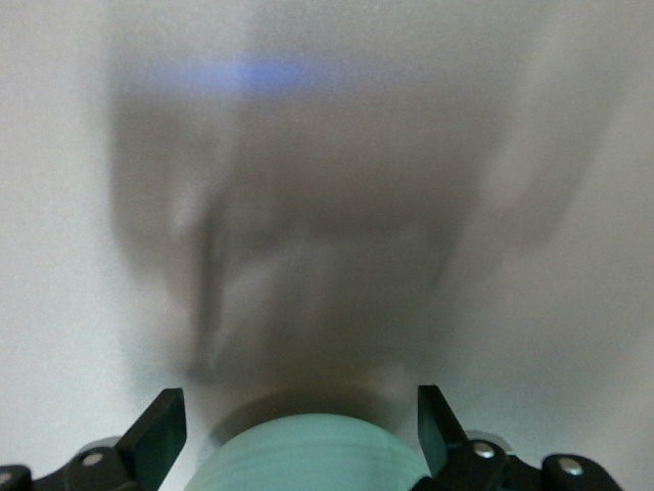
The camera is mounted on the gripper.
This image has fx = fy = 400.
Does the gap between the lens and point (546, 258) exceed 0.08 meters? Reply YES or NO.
YES
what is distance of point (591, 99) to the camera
0.126 meters
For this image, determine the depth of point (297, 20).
0.108 meters
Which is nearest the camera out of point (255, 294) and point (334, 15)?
point (334, 15)
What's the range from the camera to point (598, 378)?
0.201 meters
